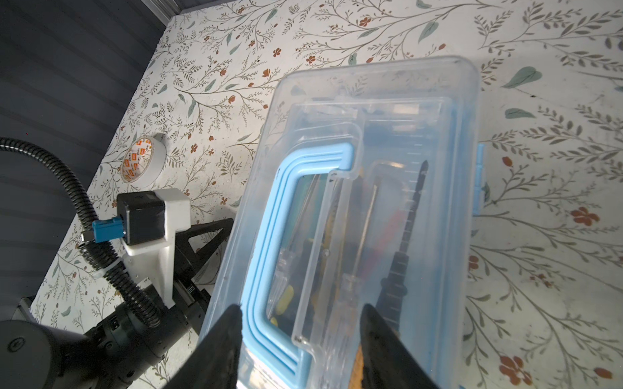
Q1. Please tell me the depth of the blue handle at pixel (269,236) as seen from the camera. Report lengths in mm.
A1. Somewhere near 149 millimetres.

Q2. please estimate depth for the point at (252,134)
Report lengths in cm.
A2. I'd estimate 35.1 centimetres.

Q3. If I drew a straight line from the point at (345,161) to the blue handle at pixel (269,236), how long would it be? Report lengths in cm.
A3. I get 6.7 centimetres.

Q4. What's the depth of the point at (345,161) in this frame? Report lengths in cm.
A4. Somewhere near 14.3 centimetres.

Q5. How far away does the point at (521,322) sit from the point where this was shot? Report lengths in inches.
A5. Depth: 7.5 inches.

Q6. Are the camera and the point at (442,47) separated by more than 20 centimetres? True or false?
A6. true

